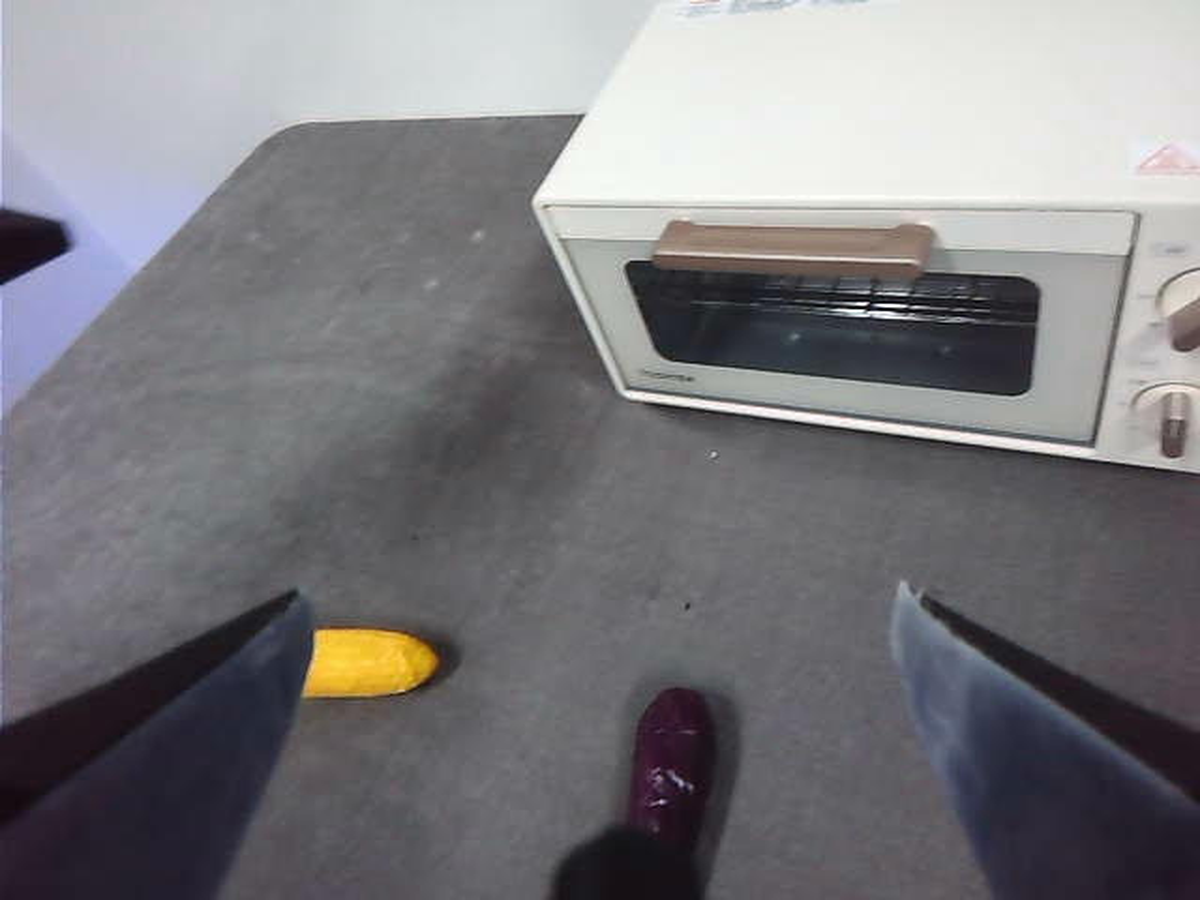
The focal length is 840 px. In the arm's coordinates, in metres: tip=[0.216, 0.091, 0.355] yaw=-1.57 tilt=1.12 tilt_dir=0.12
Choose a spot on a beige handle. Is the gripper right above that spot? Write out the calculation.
Beige handle: pixel (702, 248)
Going straight down, the gripper lands: below the image
Error right in the image ~ 0.011 m
Error up in the image ~ 0.282 m
Image right, in the arm's axes = (cos(yaw), sin(yaw)) = (cos(-1.57), sin(-1.57)) = (0.001, -1.000)
Image up, in the arm's axes = (-sin(yaw), cos(yaw)) = (1.000, 0.001)
Move = error right * image right + error up * image up = 0.011 * (0.001, -1.000) + 0.282 * (1.000, 0.001) = (0.282, -0.011) m
Goal = tip + move = (0.216, 0.091) + (0.282, -0.011) = (0.498, 0.080) m
Length of the move = sqrt(0.282**2 + (-0.011)**2) = 0.282 m
Lined up (within 0.02 m)? 0.282 >= 0.02, so no
